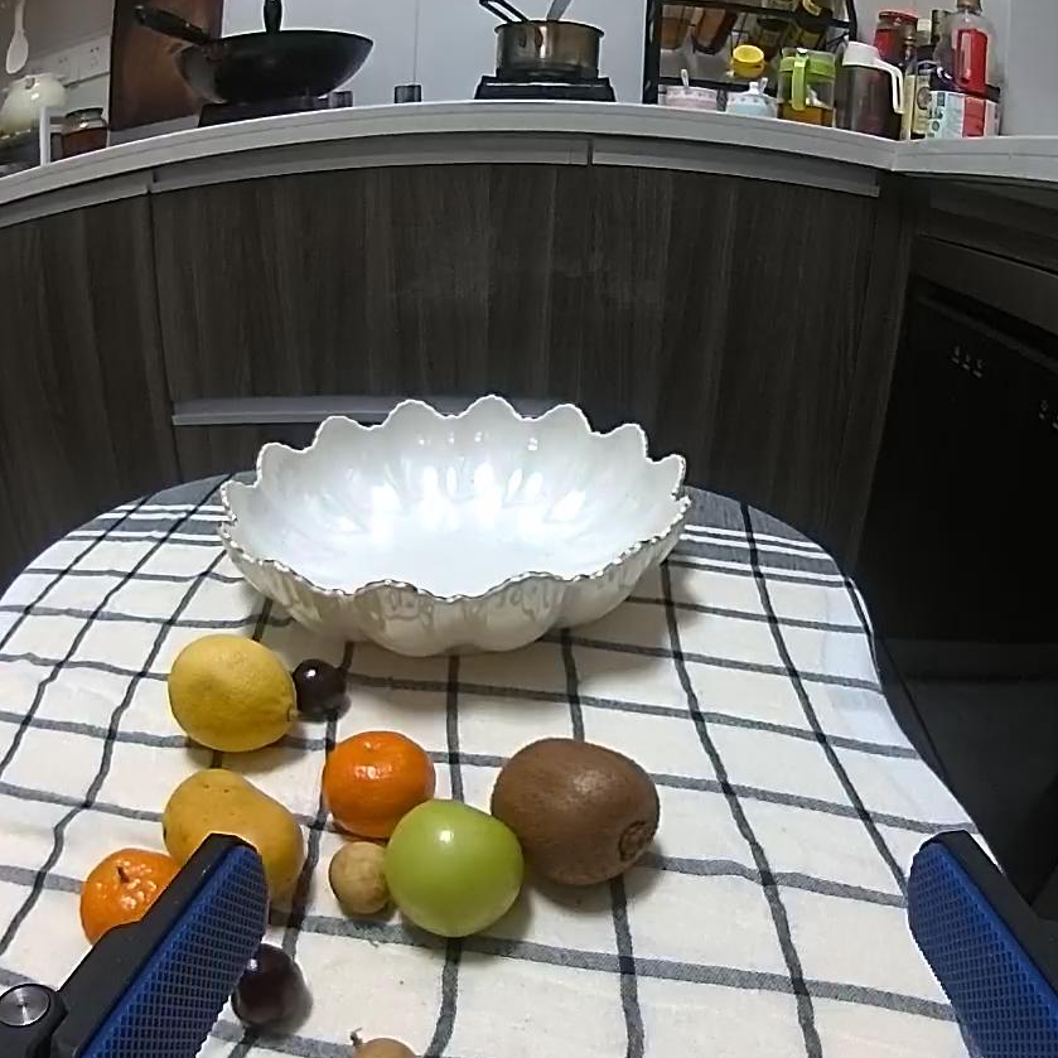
> For a person standing where the camera is and facing the same way, which hand, right or left, is nearer to the lemon?
left
> Sliding the lemon away from the dishwasher? Push it right or left, as the camera sees it?
left
> Suppose the wok and the kiwi swapped spots. In the image, which side of the kiwi would the wok then be on: left or right?
right
> True or false: from the camera, it is false that the wok is left of the dishwasher?
false
> Which is nearer to bumping into the top border of the picture: the wok or the dishwasher?
the wok
